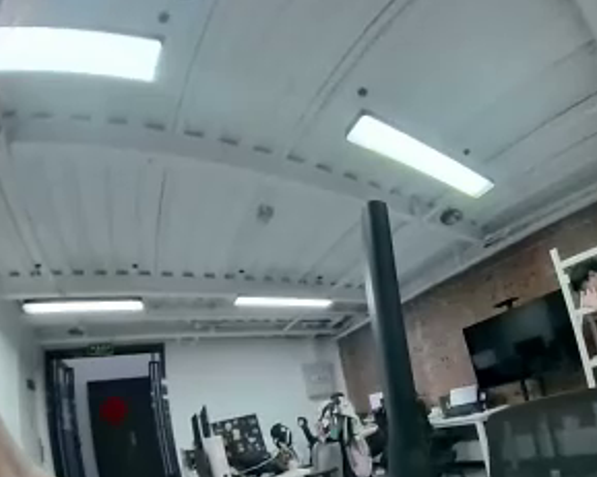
In camera coordinates, the surface at (217,314) has a depth of 488 cm.
In this image, the depth of the surface at (286,191) is roughly 296 cm.
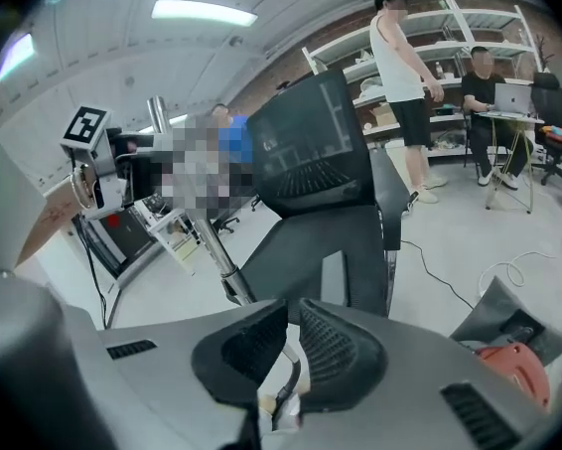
In camera coordinates, the surface at (162,278) has a depth of 221 cm.
In this image, the depth of the nozzle at pixel (332,266) is roughly 36 cm.
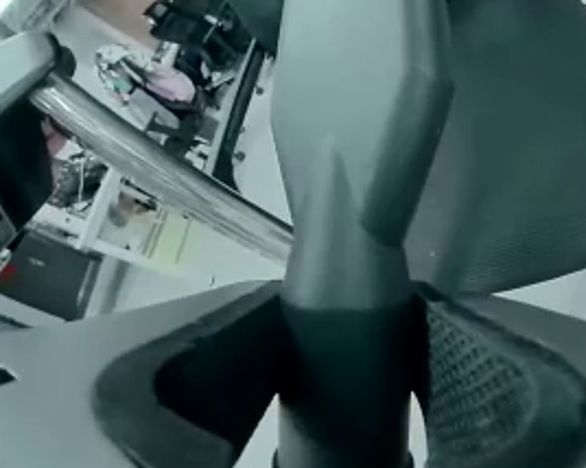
In camera coordinates, the surface at (92,12) has a depth of 416 cm.
In this image, the depth of the surface at (156,243) is roughly 276 cm.
